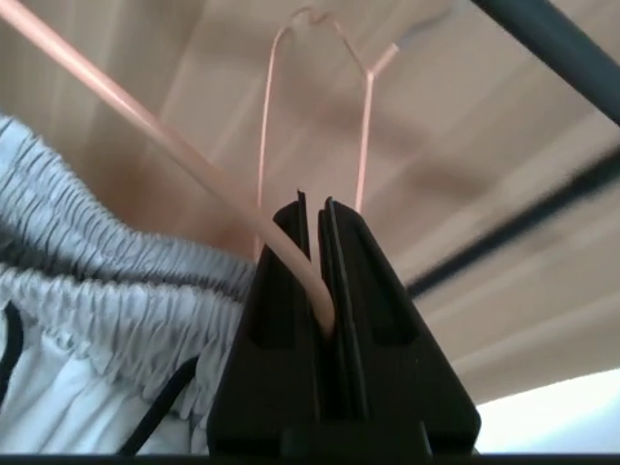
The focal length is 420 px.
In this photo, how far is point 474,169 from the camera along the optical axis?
65.5 cm

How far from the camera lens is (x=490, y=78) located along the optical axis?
1.760 feet

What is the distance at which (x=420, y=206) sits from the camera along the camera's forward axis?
71.9cm

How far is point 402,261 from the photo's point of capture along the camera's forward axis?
818 mm

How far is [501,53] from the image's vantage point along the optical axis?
512mm

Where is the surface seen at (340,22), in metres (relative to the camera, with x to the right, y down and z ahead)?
(0.035, -0.242, 0.485)

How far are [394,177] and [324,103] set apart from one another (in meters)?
0.17

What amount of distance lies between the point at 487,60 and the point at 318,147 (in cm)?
24.5

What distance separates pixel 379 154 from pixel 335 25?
0.680ft

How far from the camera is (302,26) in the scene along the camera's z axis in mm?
491

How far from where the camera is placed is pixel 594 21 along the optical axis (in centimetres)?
48.7

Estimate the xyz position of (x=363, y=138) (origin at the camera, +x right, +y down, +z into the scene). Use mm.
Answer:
(77, -134, 611)

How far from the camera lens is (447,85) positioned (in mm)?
545

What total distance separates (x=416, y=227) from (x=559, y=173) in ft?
0.76

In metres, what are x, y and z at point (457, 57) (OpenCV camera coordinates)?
(0.178, -0.212, 0.516)

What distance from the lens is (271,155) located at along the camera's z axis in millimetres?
638
